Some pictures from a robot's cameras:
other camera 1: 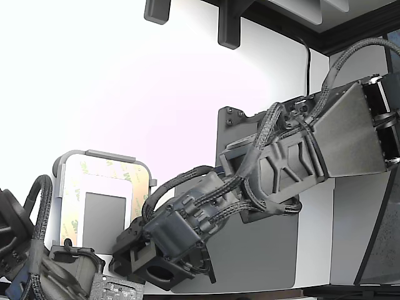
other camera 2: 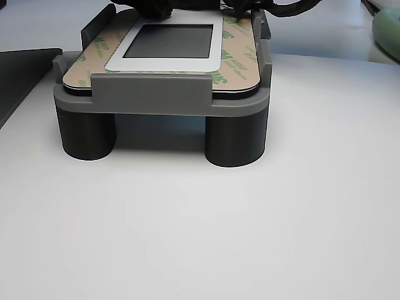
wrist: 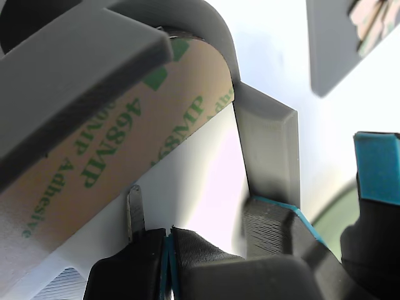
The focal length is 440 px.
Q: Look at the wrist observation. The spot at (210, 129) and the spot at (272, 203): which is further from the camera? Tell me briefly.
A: It's the spot at (272, 203).
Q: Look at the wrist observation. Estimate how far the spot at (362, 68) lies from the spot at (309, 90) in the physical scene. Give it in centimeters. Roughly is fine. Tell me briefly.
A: Around 10 cm, point to point.
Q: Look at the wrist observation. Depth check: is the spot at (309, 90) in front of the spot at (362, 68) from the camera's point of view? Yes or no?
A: Yes
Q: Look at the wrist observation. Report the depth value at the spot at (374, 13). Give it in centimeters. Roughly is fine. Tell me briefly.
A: 36 cm from the camera.
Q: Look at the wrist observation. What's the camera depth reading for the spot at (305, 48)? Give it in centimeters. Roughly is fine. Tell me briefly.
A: The camera is 31 cm from the spot at (305, 48).
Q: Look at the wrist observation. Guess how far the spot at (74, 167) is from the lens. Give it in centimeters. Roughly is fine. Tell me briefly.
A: Roughly 9 cm.
